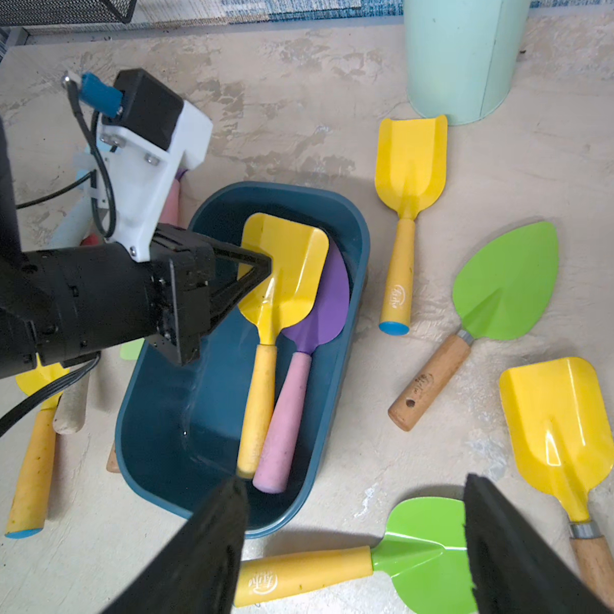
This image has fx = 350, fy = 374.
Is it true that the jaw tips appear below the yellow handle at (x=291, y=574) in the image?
no
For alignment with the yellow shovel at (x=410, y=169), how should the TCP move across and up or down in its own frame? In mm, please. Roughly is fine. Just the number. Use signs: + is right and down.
[56, -46]
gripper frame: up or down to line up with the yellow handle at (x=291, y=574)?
down
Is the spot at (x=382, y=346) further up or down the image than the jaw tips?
up
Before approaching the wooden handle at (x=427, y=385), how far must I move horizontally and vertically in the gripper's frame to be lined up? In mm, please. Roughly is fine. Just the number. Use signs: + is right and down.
[57, 83]
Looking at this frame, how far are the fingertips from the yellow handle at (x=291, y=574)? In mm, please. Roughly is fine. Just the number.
209
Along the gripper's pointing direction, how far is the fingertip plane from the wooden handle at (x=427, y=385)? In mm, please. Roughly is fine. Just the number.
151
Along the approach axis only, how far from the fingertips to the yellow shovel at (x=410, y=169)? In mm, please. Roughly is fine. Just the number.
301
